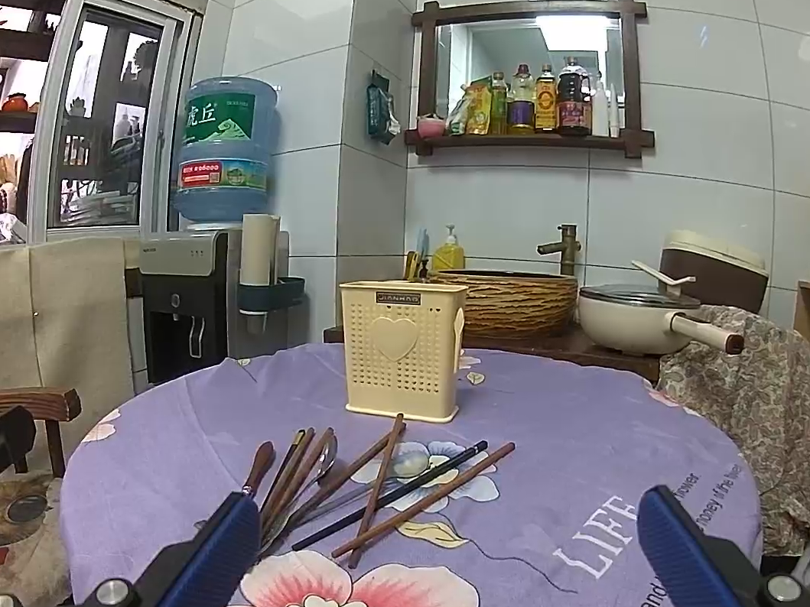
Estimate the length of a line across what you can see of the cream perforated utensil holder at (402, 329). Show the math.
True size ~ 13.7 cm
Edge pixels: (345, 345), (459, 355)
Apparent size = sqrt((459 - 345)**2 + (355 - 345)**2) = 114 px
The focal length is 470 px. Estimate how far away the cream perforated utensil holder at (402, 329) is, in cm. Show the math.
Depth = focal length * true size / apparent size = 470 * 13.7 / 114 = 56.5 cm
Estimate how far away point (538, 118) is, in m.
1.227
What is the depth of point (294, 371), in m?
0.711
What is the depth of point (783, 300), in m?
1.164
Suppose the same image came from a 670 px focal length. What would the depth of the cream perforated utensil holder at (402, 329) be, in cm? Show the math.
Depth = focal length * true size / apparent size = 670 * 13.7 / 114 = 80.5 cm
